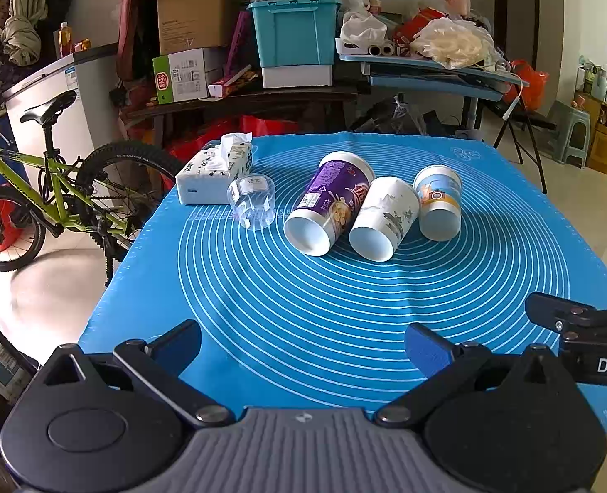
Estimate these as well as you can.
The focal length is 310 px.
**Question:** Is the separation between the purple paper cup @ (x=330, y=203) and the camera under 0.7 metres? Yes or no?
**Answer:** yes

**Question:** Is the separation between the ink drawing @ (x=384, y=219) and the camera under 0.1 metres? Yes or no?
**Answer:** no

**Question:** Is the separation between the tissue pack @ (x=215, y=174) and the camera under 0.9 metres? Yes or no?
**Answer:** yes

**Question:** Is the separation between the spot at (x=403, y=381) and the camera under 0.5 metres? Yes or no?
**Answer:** yes

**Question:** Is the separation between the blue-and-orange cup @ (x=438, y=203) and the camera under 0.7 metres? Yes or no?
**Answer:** yes

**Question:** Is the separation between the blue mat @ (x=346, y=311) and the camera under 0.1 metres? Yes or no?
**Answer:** no

